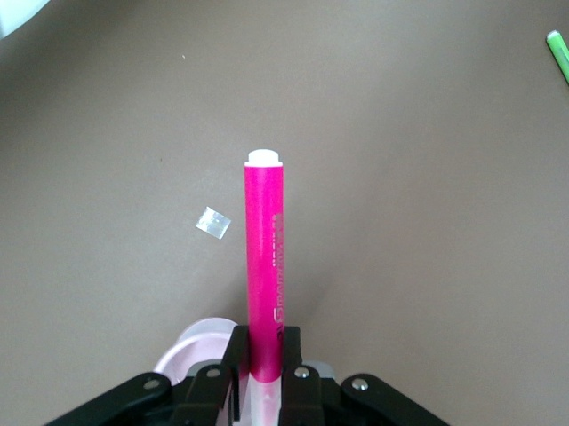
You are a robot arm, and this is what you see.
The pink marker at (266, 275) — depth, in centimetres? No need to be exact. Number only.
14
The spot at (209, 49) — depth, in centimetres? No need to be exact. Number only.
37
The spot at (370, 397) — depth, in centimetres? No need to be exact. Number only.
10
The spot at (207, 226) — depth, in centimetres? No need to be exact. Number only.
35
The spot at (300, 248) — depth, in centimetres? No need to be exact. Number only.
36
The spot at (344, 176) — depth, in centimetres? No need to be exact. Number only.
38
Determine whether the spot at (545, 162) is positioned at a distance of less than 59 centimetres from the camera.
Yes.
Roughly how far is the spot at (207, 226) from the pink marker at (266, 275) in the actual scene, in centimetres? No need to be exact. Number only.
22
